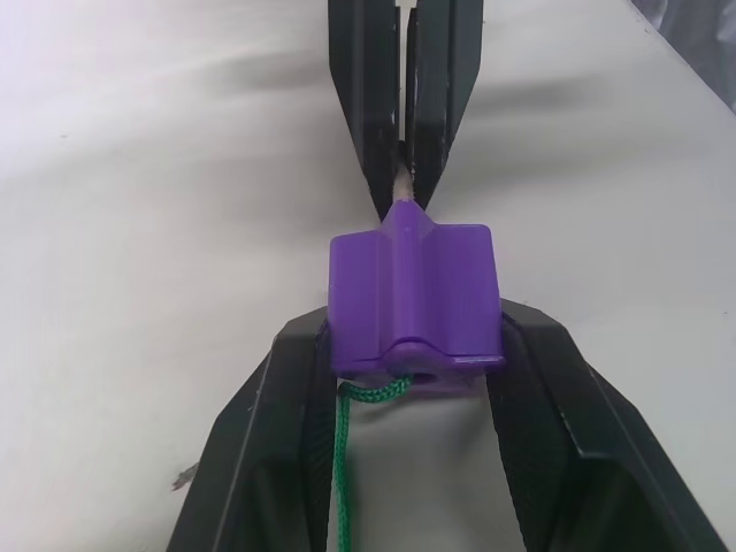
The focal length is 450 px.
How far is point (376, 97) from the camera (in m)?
0.10
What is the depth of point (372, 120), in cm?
9.7
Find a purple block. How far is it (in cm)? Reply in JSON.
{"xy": [412, 301], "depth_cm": 7.6}
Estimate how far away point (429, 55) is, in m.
0.10
